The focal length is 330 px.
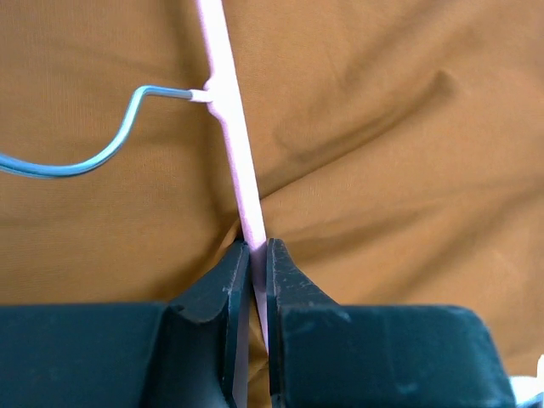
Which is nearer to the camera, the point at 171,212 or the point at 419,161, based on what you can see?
the point at 171,212

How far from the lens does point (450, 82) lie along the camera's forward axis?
0.550 ft

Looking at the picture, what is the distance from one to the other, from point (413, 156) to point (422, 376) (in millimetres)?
153

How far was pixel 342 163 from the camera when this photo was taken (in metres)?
0.160

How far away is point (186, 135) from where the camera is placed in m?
0.139

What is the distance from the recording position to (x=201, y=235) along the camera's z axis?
143 millimetres

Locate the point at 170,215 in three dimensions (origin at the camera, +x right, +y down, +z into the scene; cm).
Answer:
(-4.4, 0.3, 14.0)

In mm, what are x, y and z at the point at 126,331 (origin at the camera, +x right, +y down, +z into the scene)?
(-14, 12, 32)

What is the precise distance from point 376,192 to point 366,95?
0.152ft

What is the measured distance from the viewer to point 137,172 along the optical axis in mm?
135

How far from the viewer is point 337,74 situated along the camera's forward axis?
15.3 centimetres

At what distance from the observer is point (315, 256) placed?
0.158 meters

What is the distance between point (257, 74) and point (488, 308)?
0.198 meters

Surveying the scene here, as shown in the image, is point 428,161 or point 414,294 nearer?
point 428,161

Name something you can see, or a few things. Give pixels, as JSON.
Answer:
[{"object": "pink hanger", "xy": [237, 161]}]

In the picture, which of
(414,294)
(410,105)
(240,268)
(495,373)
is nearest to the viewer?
(495,373)

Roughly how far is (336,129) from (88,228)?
0.115 metres

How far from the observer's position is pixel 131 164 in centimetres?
13.5
